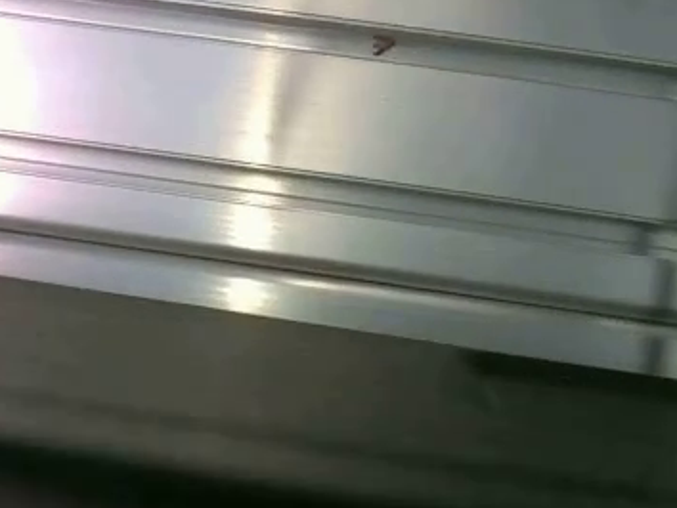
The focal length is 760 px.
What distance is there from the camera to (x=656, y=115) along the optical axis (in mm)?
191

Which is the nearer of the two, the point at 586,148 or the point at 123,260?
the point at 586,148

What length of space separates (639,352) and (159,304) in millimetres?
132

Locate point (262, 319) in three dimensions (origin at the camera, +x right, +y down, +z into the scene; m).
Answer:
(-0.020, 0.018, 0.213)

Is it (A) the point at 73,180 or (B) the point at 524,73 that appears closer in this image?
(B) the point at 524,73

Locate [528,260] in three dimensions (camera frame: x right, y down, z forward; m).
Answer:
(0.051, 0.002, 0.199)

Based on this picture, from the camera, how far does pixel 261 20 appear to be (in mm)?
209

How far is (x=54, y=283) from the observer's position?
225 mm

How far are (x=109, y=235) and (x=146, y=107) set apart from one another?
36mm

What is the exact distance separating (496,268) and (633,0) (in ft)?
0.254

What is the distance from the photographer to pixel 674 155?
7.51 inches

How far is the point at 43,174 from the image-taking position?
22.1 cm

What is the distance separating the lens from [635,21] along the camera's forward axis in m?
0.190

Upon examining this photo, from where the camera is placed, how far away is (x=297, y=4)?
207 millimetres

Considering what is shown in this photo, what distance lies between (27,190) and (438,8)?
0.123 m

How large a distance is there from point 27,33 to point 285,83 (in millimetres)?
72

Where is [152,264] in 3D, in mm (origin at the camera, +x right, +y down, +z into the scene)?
(-51, 3, 218)

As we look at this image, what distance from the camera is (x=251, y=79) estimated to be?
8.30 inches

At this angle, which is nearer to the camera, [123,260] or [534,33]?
[534,33]

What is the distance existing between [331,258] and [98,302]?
6.7 cm

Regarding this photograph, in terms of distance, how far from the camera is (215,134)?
21.2cm
